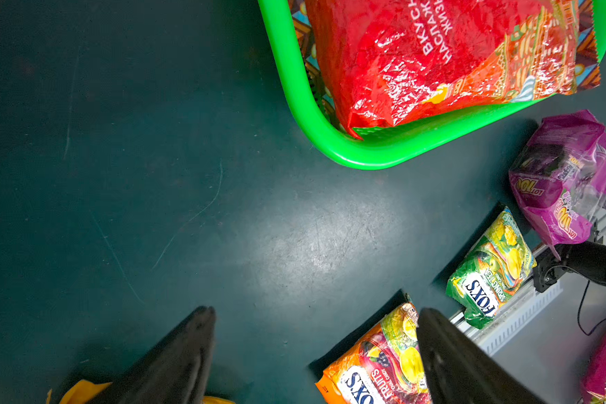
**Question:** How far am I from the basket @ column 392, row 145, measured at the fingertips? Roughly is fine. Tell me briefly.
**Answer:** Distance is 124 millimeters.

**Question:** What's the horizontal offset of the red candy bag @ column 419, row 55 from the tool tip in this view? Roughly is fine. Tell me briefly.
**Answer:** Should be 70 millimeters right.

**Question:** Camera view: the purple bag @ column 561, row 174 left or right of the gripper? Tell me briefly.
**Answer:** right

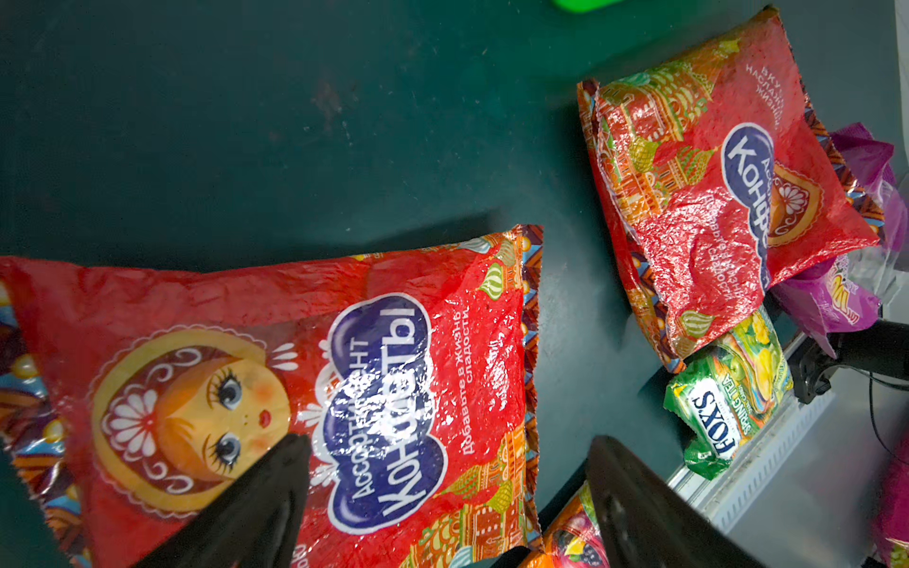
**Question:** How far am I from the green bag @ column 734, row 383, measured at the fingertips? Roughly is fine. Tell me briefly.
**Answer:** Distance is 345 millimeters.

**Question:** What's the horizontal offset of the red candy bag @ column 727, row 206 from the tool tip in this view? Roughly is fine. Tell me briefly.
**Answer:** Should be 193 millimeters right.

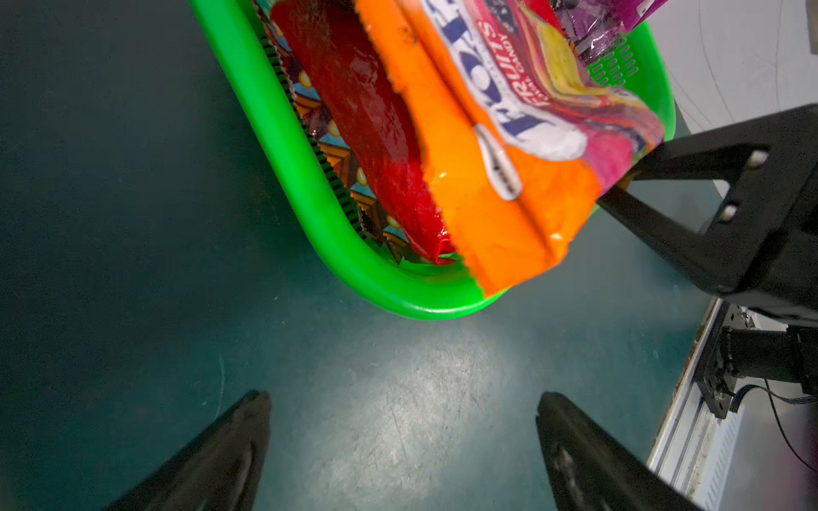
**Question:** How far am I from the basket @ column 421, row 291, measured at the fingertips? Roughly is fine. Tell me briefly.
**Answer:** Distance is 42 millimeters.

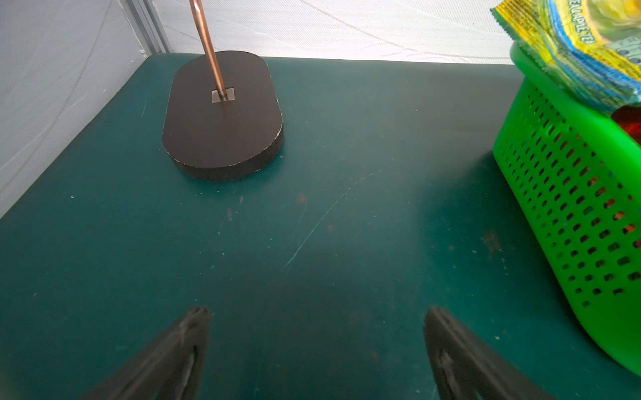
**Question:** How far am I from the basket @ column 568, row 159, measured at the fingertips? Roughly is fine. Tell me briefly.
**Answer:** Distance is 187 millimeters.

